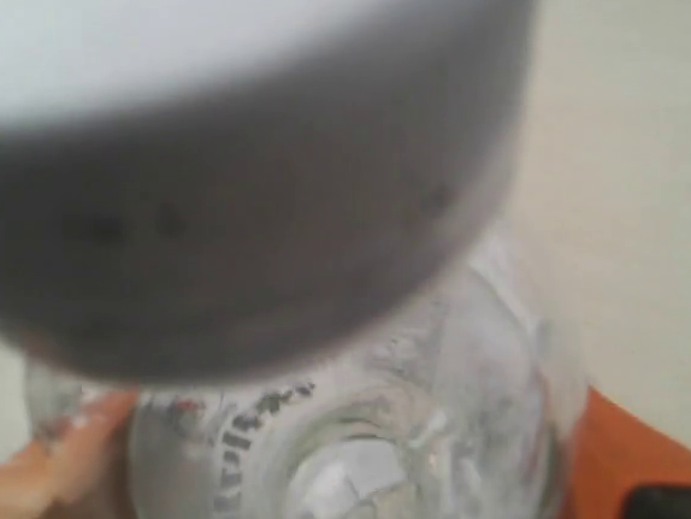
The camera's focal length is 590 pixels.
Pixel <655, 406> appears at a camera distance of 33.9 centimeters.
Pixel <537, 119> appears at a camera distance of 48.6 centimeters.
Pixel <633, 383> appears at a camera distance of 34.9 centimeters.
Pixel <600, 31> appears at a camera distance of 52.5 centimeters.
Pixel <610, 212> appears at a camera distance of 41.7 centimeters.
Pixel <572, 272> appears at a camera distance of 39.9 centimeters.
